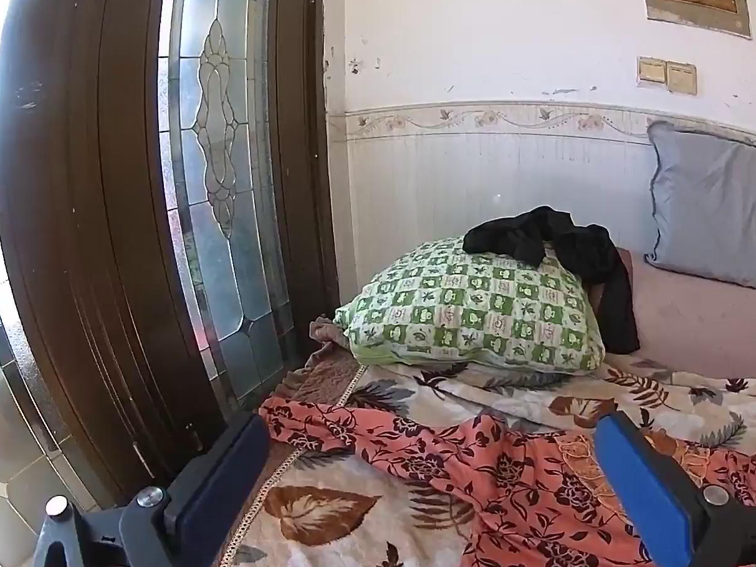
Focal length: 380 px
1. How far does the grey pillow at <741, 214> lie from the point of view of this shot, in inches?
26.6 inches or so.
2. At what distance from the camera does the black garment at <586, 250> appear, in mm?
It's about 783 millimeters away.
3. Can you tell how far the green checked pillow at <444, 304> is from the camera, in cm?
Its depth is about 71.6 centimeters.
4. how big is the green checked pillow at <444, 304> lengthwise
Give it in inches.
Maybe 18.9 inches.
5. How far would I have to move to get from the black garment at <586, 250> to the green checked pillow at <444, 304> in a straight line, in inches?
Somewhere around 13.5 inches.
